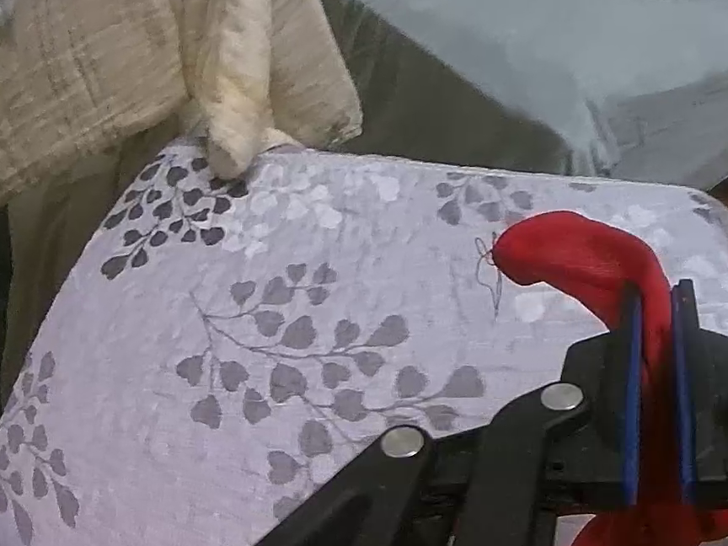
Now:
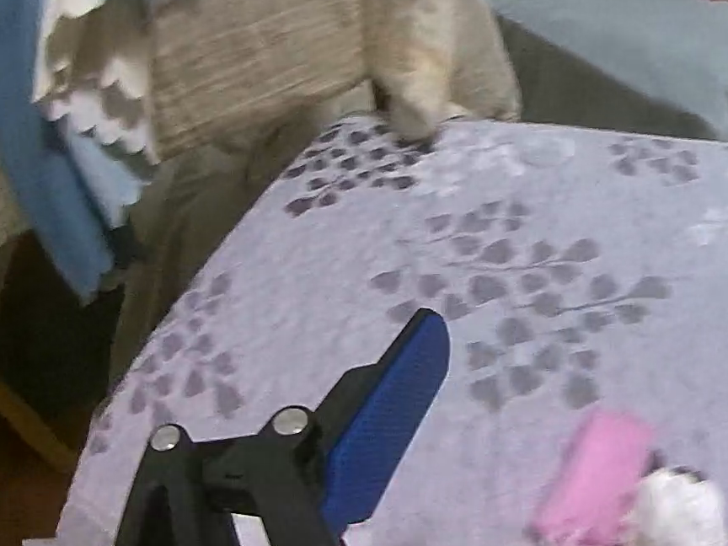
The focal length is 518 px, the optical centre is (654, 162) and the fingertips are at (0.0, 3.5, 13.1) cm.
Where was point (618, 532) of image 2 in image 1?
out of view
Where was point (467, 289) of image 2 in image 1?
[268, 381]
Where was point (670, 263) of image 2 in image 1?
[489, 348]
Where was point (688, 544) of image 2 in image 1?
out of view
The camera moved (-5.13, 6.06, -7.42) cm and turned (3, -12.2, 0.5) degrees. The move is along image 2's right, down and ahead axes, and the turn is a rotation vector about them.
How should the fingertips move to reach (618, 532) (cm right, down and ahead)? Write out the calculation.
Match in image 1: out of view, so can't triangulate
Estimated depth ~ 19.8 cm
Right of the camera ~ -1.7 cm
Down from the camera ~ 17.5 cm
From the fingertips = (right, down, depth) - fingertips = (-1.7, 17.5, 19.8) - (0.0, 3.5, 13.1) = (-1.7, 14.0, 6.7) cm
Would closing now pinch that exact spot? no
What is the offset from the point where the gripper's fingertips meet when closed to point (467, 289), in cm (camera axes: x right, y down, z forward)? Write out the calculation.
Match in image 1: (268, 381)
Lens distortion: too large to triangulate
Estimated depth ~ 34.2 cm
Right of the camera ~ -13.3 cm
Down from the camera ~ 9.0 cm
From the fingertips = (right, down, depth) - fingertips = (-13.3, 9.0, 34.2) - (0.0, 3.5, 13.1) = (-13.3, 5.5, 21.1) cm
Would closing now pinch that exact spot? no
